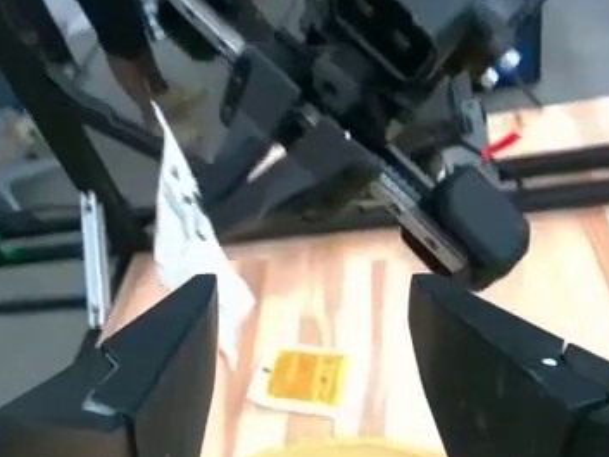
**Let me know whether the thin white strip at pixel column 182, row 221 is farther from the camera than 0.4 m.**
no

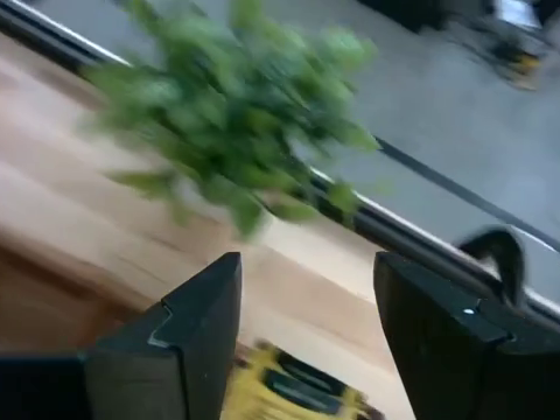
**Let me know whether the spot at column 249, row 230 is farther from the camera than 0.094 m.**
yes

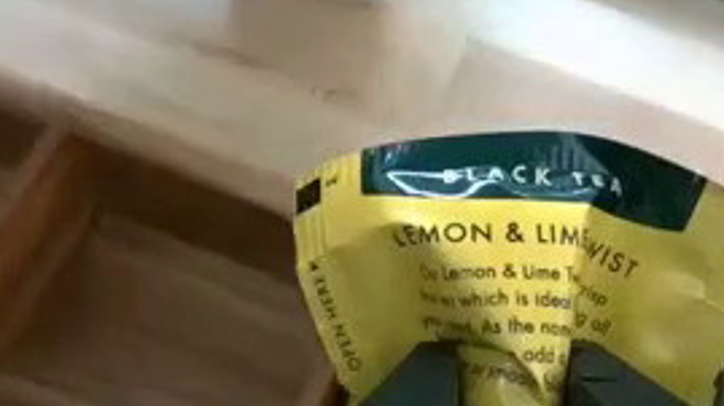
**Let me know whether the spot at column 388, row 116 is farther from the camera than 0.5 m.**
no

